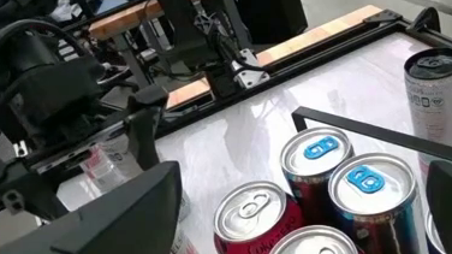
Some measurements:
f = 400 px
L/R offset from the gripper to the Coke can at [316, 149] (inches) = 1 right
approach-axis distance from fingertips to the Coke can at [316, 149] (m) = 0.16
